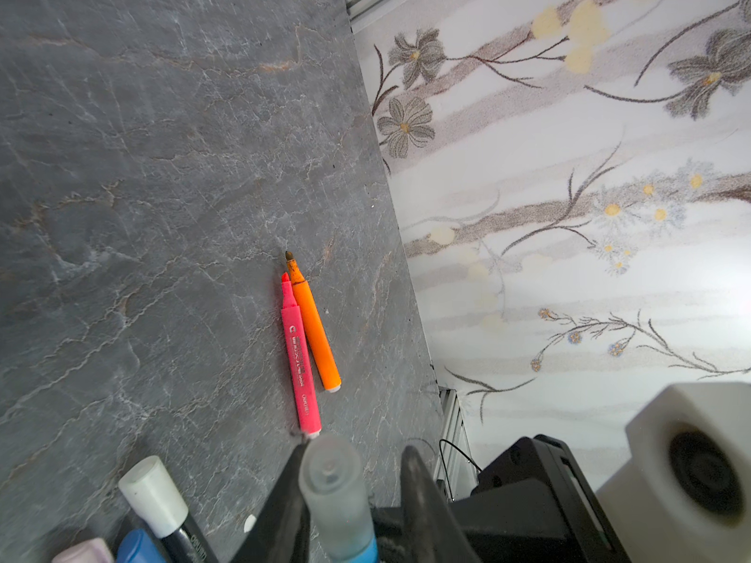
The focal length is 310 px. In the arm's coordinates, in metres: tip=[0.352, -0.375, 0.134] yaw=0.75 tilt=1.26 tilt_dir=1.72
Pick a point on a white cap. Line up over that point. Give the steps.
White cap: pixel (149, 489)
Where the gripper would land: (128, 453)
Gap right in the picture ≈ 0.005 m
Gap up in the picture ≈ -0.013 m
Picture right, in the arm's axes = (cos(yaw), sin(yaw)) = (cos(0.75), sin(0.75)) = (0.732, 0.682)
Picture up, in the arm's axes = (-sin(yaw), cos(yaw)) = (-0.682, 0.732)
Move = gap right × picture right + gap up × picture up = 0.005 × (0.732, 0.682) + (-0.013) × (-0.682, 0.732) = (0.013, -0.006) m
New position = tip + move = (0.352, -0.375) + (0.013, -0.006) = (0.365, -0.381) m
Distance to move = √(0.013² + (-0.006)²) = 0.014 m
Lined up to begin with (within 0.02 m)? 0.014 < 0.02, so yes
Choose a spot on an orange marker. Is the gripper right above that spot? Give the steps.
Orange marker: pixel (315, 331)
Where the gripper would land: (128, 453)
Gap right in the picture ≈ 0.116 m
Gap up in the picture ≈ 0.081 m
Picture right, in the arm's axes = (cos(yaw), sin(yaw)) = (cos(0.75), sin(0.75)) = (0.732, 0.682)
Picture up, in the arm's axes = (-sin(yaw), cos(yaw)) = (-0.682, 0.732)
Move = gap right × picture right + gap up × picture up = 0.116 × (0.732, 0.682) + 0.081 × (-0.682, 0.732) = (0.030, 0.138) m
New position = tip + move = (0.352, -0.375) + (0.030, 0.138) = (0.382, -0.237) m
Distance to move = √(0.030² + 0.138²) = 0.141 m
Lined up (within 0.02 m)? 0.141 ≥ 0.02, so no
